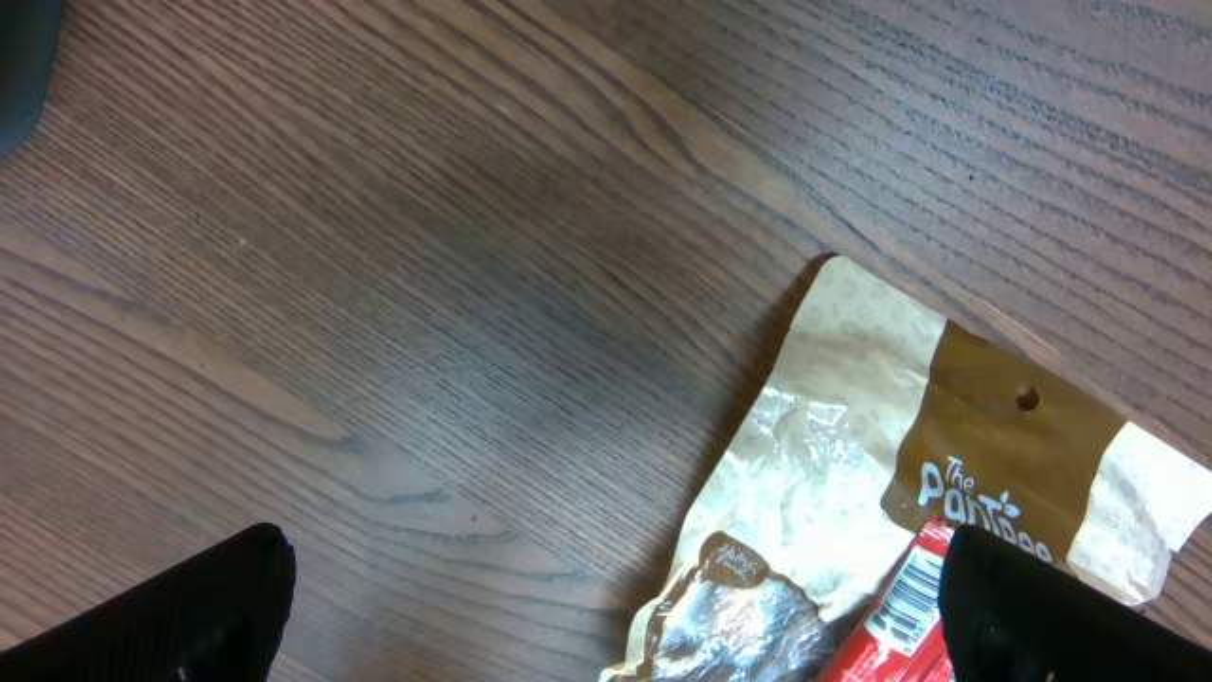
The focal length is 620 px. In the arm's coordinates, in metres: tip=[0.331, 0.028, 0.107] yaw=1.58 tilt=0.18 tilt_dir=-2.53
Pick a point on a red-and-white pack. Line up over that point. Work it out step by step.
Red-and-white pack: at (894, 652)
Where the gripper would land: (642, 339)
Offset right in the picture ≈ 0.083 m
Offset up in the picture ≈ -0.085 m
Picture right, in the arm's axes = (cos(yaw), sin(yaw)) = (cos(1.58), sin(1.58)) = (-0.009, 1.000)
Picture up, in the arm's axes = (-sin(yaw), cos(yaw)) = (-1.000, -0.009)
Move = offset right · picture right + offset up · picture up = 0.083 · (-0.009, 1.000) + (-0.085) · (-1.000, -0.009) = (0.084, 0.084) m
Target = tip + move = (0.331, 0.028) + (0.084, 0.084) = (0.415, 0.112) m
Length of the move = √(0.084² + 0.084²) = 0.119 m
Already lined up (within 0.02 m)? 0.119 ≥ 0.02, so no
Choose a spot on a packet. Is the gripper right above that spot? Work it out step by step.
Packet: at (911, 427)
Where the gripper would land: (642, 339)
Offset right in the picture ≈ 0.086 m
Offset up in the picture ≈ -0.020 m
Picture right, in the arm's axes = (cos(yaw), sin(yaw)) = (cos(1.58), sin(1.58)) = (-0.009, 1.000)
Picture up, in the arm's axes = (-sin(yaw), cos(yaw)) = (-1.000, -0.009)
Move = offset right · picture right + offset up · picture up = 0.086 · (-0.009, 1.000) + (-0.020) · (-1.000, -0.009) = (0.019, 0.086) m
Target = tip + move = (0.331, 0.028) + (0.019, 0.086) = (0.350, 0.114) m
Length of the move = √(0.019² + 0.086²) = 0.088 m
Lined up (within 0.02 m)? 0.088 ≥ 0.02, so no
